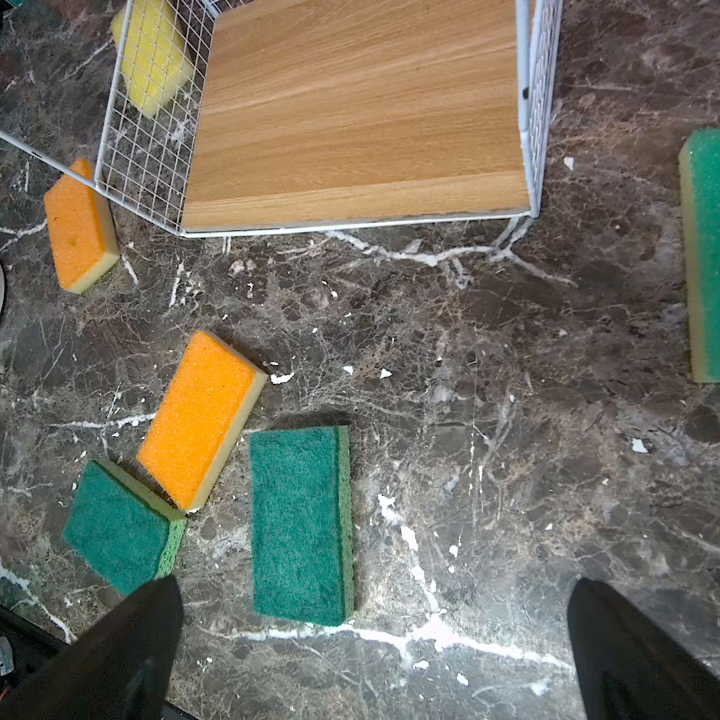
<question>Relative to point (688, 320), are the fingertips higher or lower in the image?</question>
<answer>The fingertips are lower in the image.</answer>
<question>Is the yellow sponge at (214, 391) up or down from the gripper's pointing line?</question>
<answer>It's down.</answer>
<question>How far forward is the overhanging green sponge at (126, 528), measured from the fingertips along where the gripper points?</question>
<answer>Roughly 18.1 centimetres ahead of the tips.</answer>
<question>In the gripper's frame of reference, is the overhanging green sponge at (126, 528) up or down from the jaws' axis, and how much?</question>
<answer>It's 17.1 centimetres down in the gripper's frame.</answer>
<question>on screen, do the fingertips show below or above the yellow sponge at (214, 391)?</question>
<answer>The fingertips appear below the yellow sponge at (214, 391) in the camera image.</answer>
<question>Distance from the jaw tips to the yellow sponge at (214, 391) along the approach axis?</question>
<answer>Still 21.0 centimetres.</answer>
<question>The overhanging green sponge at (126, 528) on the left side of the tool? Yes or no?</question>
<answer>Yes</answer>
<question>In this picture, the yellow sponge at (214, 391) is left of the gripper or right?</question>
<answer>The answer is left.</answer>
